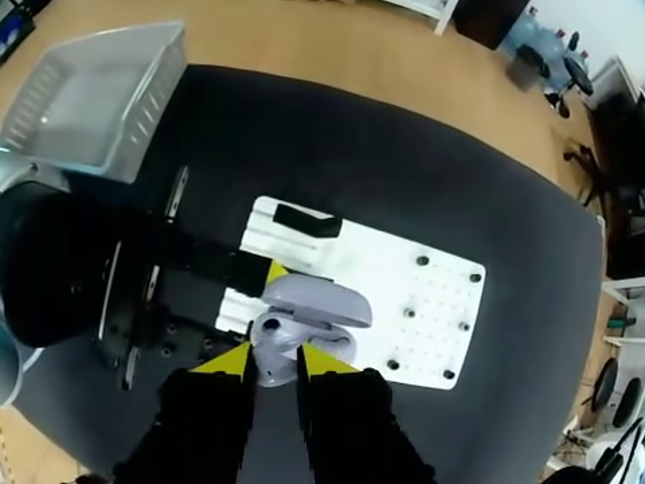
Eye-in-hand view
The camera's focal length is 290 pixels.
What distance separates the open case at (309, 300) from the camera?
Roughly 4 inches from the viewpoint.
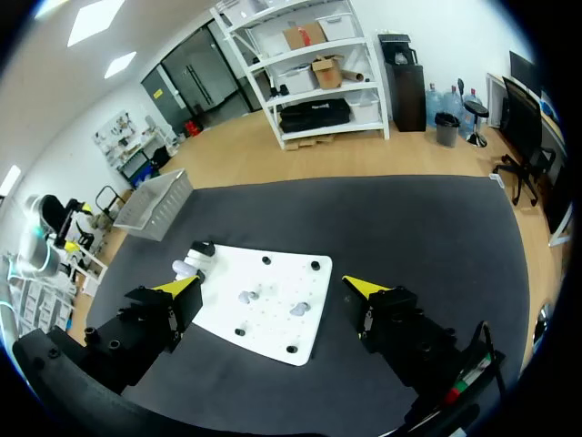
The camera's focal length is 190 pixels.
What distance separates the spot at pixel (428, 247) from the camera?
Roughly 9 inches from the viewpoint.
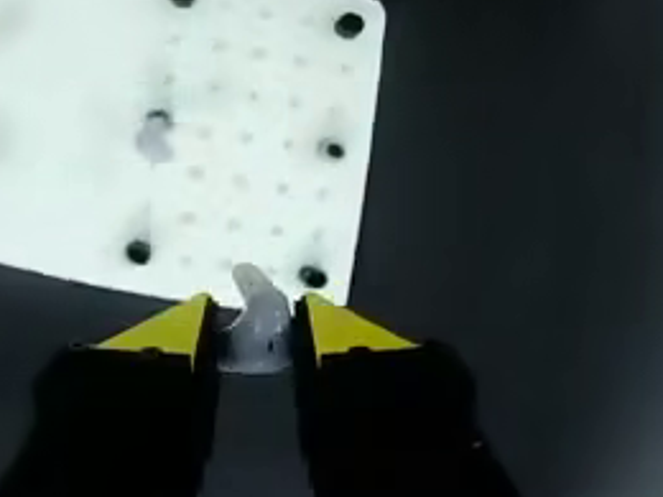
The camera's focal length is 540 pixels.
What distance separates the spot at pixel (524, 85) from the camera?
Roughly 11 inches from the viewpoint.
